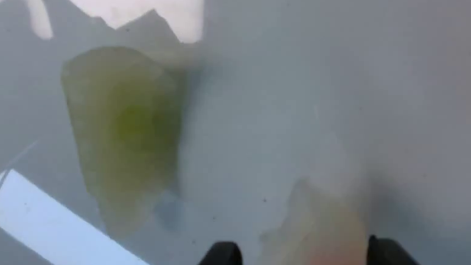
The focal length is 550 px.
gripper aperture needed for the green dumpling seen at column 125, row 129, in centimeters? Return JSON.

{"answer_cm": 3.7}

In the real world, how long is the green dumpling seen at column 125, row 129, in centimeters? Return JSON.

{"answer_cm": 5.5}

What's the as-the-crow-flies distance from the green dumpling seen at column 125, row 129 to the pink dumpling seen at column 316, row 251, in centimeters? Return JSON.

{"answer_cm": 7.3}

